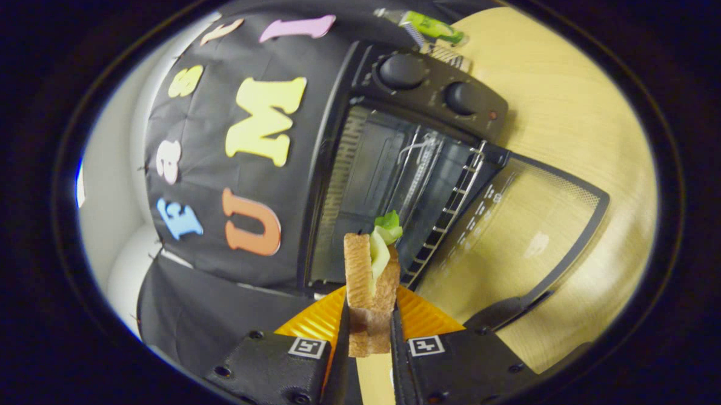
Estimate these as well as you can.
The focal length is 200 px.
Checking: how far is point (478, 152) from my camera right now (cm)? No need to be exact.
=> 17 cm
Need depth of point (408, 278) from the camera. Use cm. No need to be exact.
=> 25 cm
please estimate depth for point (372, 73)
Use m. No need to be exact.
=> 0.11 m
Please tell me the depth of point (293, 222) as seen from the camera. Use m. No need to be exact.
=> 0.69 m
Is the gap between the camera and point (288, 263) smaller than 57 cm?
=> No
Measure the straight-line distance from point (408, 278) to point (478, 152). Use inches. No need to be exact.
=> 8 in
